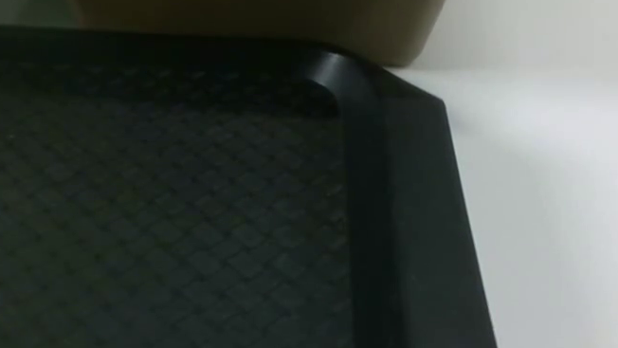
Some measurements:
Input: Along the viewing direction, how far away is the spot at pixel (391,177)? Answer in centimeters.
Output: 29.2cm
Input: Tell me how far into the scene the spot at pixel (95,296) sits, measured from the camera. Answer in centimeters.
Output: 28.0cm
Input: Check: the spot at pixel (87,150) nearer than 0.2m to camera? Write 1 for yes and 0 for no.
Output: 0
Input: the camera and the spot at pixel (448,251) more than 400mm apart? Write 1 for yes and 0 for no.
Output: 0
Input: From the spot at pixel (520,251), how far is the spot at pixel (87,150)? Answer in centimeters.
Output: 17.1cm
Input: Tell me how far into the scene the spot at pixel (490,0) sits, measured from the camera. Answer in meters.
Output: 0.461m
